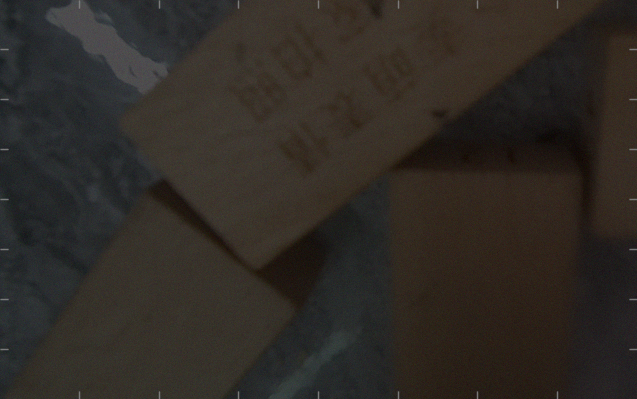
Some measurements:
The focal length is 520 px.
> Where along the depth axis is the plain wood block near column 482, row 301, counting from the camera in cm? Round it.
7
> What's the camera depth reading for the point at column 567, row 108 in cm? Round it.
7
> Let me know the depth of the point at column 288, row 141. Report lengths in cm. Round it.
7
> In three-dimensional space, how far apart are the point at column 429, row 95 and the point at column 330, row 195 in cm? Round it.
2
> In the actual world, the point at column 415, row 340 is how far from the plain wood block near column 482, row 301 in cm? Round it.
1
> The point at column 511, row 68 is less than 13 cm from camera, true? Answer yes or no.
Yes.
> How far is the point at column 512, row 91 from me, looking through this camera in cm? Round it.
7
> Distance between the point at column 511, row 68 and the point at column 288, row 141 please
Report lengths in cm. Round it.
3
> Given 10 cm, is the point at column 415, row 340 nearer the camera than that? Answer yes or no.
Yes.
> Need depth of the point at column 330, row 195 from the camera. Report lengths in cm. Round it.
7
